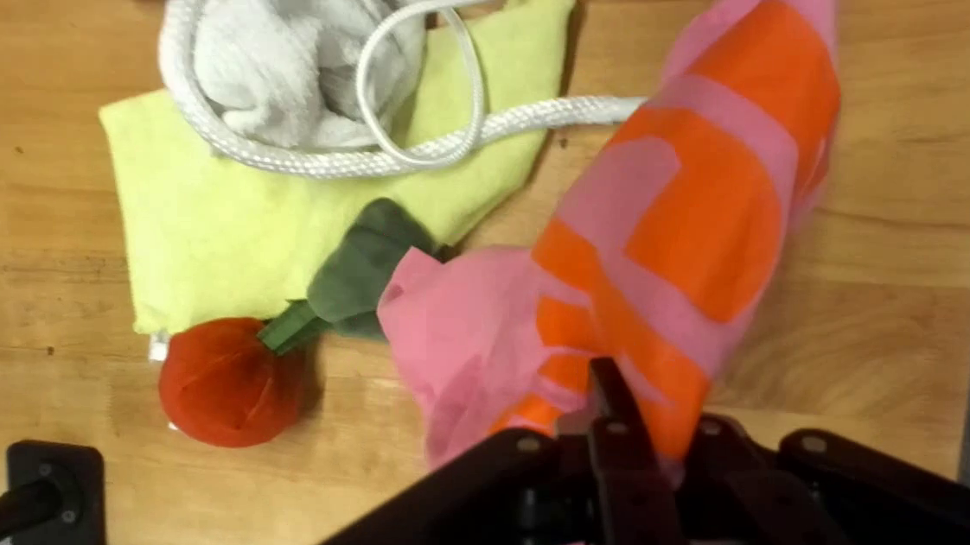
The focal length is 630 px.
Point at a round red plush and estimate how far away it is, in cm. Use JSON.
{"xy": [228, 383], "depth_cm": 35.9}
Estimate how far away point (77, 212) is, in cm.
44.3
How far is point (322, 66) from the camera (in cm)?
31.8
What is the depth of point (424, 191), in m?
0.36
